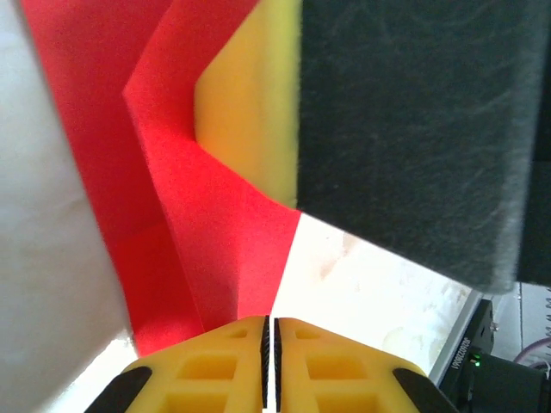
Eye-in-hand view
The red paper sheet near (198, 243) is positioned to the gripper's left.
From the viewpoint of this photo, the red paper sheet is 115 mm away.
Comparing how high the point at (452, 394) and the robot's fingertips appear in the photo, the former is lower.
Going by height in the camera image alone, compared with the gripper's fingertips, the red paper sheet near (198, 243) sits higher.
